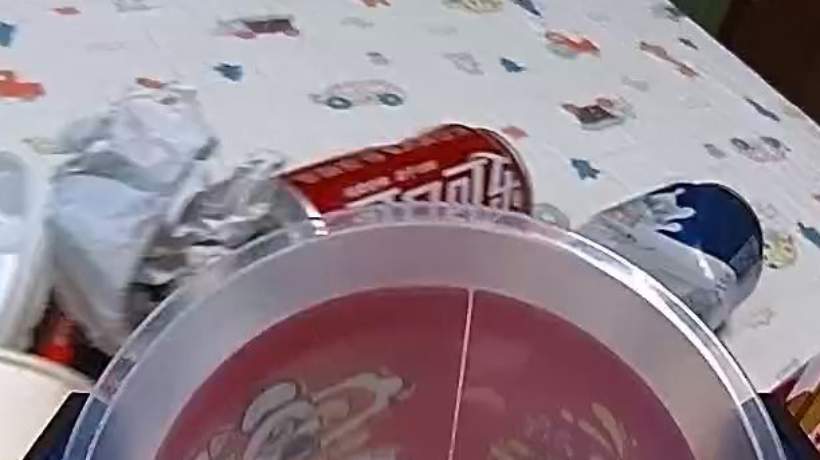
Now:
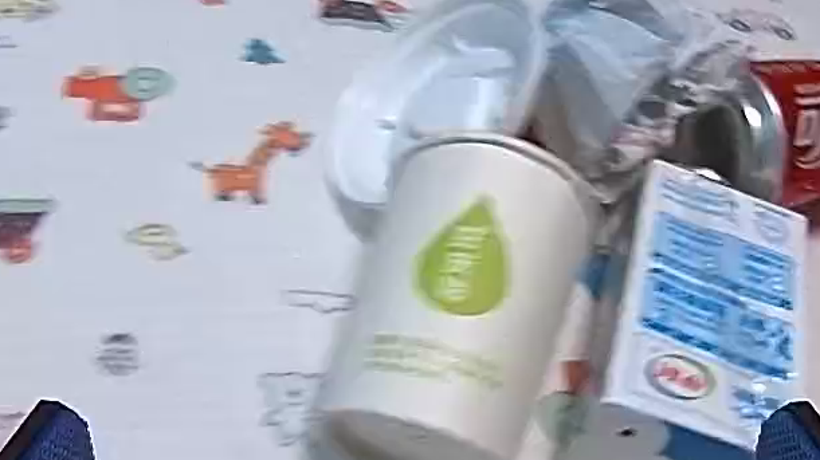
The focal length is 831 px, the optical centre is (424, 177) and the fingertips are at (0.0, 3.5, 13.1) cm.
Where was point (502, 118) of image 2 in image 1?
[15, 301]
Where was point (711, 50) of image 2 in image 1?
[224, 183]
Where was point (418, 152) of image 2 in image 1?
out of view
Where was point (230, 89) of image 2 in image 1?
out of view
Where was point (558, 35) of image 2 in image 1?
[54, 204]
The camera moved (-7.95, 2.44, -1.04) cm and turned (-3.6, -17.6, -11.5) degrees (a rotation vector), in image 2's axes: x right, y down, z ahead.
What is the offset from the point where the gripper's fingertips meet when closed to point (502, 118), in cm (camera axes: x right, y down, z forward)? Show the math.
In image 1: (15, 301)
Lens distortion: too large to triangulate
Depth by eye ≈ 26.2 cm
Right of the camera = (x − centre x) × depth ÷ focal length = (502 − 424) × 26.2 ÷ 831 = 2.5 cm
Down from the camera = (y − centre y) × depth ÷ focal length = (118 − 177) × 26.2 ÷ 831 = -1.9 cm
From the fingertips = (right, down, depth) − fingertips = (2.5, -1.9, 26.2) − (0.0, 3.5, 13.1) = (2.5, -5.4, 13.1) cm
Between the fingers? no
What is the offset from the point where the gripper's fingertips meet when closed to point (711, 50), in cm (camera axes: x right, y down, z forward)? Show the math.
In image 1: (224, 183)
Lens distortion: too large to triangulate
Depth by eye ≈ 27.9 cm
Right of the camera ≈ 10.2 cm
Down from the camera ≈ -4.5 cm
From the fingertips = (right, down, depth) − fingertips = (10.2, -4.5, 27.9) − (0.0, 3.5, 13.1) = (10.2, -8.0, 14.8) cm
Between the fingers? no
